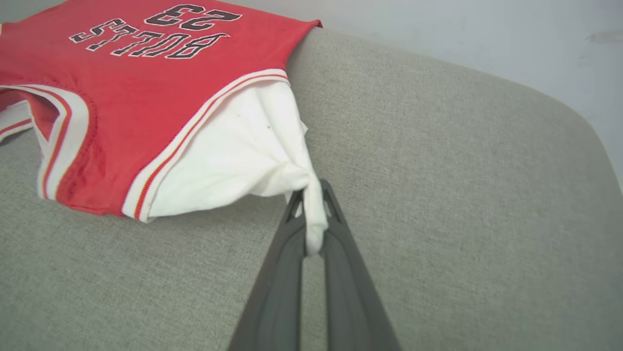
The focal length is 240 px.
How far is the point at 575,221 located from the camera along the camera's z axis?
0.211m

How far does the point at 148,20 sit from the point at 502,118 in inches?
16.54

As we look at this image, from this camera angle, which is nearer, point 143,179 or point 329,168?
point 143,179

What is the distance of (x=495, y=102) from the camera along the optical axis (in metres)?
0.285

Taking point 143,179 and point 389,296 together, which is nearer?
point 143,179

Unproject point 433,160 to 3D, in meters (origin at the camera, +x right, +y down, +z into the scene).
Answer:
(0.116, -0.013, 0.221)

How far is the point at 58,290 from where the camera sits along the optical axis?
144mm

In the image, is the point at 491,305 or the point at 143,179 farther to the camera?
the point at 491,305

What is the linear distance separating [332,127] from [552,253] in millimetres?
218

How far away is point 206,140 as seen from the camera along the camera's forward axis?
0.481 ft

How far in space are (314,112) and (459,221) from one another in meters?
0.159

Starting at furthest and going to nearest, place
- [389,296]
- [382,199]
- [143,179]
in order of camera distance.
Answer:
1. [382,199]
2. [389,296]
3. [143,179]

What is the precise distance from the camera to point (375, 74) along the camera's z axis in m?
0.275

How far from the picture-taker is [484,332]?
0.157m

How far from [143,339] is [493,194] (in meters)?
0.290

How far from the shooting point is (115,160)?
15.0 cm

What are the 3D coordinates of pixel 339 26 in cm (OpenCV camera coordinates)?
(5.9, -29.4, 46.5)

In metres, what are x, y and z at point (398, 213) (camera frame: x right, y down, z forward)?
(0.071, 0.031, 0.191)

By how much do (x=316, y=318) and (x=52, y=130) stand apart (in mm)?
220

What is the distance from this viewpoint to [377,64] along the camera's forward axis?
288 mm

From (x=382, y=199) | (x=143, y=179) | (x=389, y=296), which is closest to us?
(x=143, y=179)

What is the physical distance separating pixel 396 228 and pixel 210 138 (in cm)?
14.9

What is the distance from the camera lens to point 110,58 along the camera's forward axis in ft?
0.680
